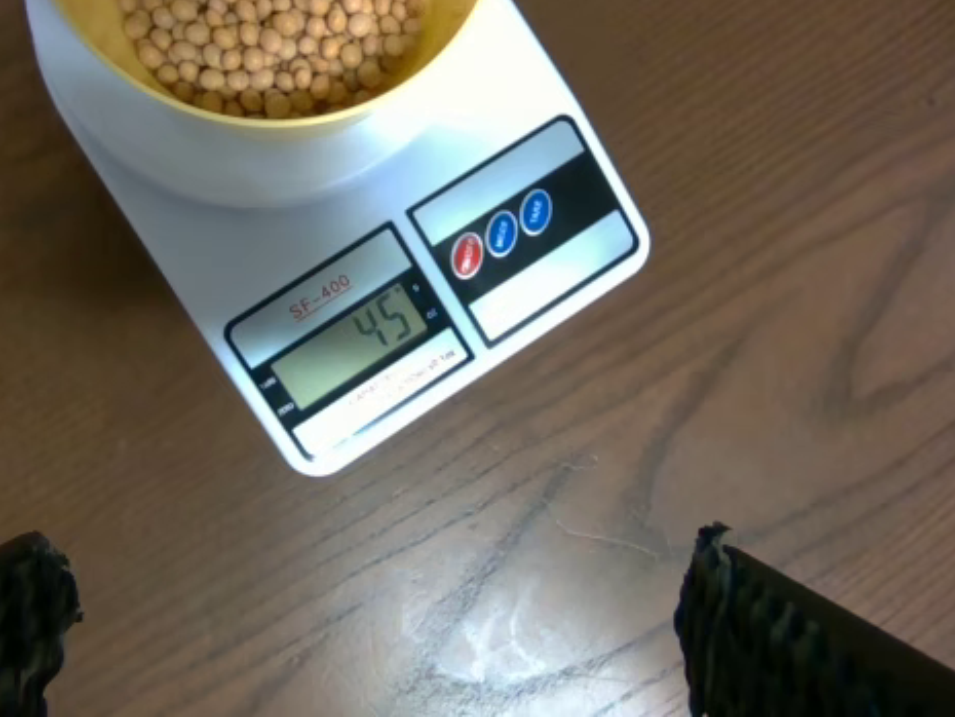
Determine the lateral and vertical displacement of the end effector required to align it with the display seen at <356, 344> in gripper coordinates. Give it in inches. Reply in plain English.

Aligning the claw with the display seen at <356, 344> in the gripper's frame takes 0.3 inches to the left and 1.0 inches down.

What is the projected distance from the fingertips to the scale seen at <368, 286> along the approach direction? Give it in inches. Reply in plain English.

Ignoring sideways offset, the scale seen at <368, 286> is ahead of the fingertips along the gripper's axis by 5.5 inches.

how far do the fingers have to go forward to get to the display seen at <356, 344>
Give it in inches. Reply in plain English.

The remaining forward travel before the fingers are even with the display seen at <356, 344> is 5.2 inches.

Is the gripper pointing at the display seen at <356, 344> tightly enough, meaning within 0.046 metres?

Yes.

